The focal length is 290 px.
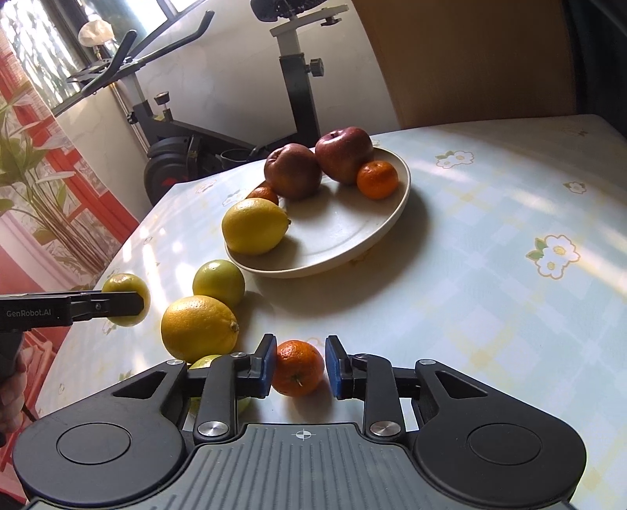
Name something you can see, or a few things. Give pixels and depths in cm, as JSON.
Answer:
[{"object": "mandarin", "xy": [298, 367], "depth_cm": 13.7}]

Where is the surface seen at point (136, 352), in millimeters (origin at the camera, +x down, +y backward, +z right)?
(86, -284, -185)

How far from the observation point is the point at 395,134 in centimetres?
36.5

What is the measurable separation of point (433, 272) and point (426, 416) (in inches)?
5.70

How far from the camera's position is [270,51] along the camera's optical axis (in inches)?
31.83

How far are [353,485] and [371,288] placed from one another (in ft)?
0.58

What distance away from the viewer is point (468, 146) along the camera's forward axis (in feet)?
0.91

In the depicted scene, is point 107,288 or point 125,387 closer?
point 125,387

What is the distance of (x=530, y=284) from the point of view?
5.96 inches

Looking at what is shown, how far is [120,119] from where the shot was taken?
1.05 m

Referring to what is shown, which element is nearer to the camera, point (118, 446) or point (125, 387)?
point (118, 446)

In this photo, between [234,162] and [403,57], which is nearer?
[403,57]

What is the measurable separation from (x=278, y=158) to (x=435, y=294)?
0.702 feet

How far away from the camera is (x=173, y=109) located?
1.07 metres

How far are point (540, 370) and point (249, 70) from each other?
1.16 metres

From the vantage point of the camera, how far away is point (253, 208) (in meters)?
0.26

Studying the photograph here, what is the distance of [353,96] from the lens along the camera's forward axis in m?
0.89

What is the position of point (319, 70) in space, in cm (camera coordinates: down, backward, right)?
(-51.6, -60.7, 4.4)
